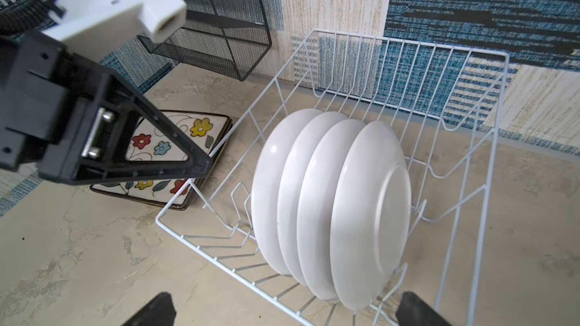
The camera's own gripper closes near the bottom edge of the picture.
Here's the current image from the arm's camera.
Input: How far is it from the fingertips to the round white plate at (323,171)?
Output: roughly 0.137 m
